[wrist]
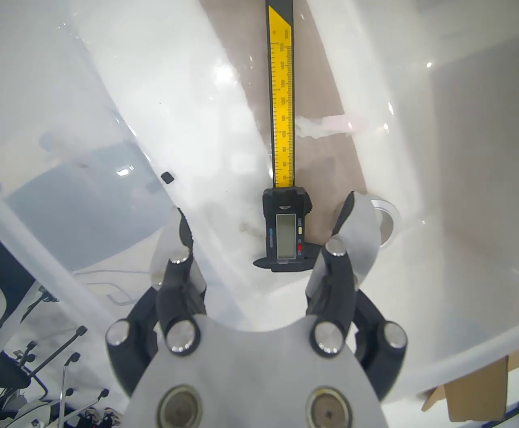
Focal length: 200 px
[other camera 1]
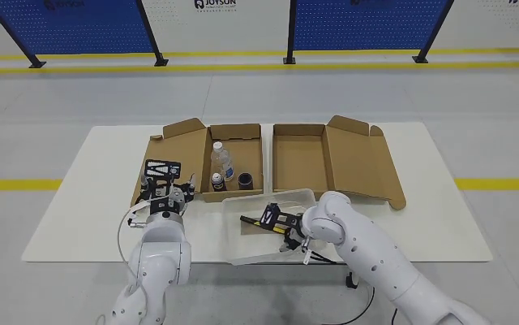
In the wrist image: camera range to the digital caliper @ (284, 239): 143mm
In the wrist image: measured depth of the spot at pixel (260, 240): 170mm
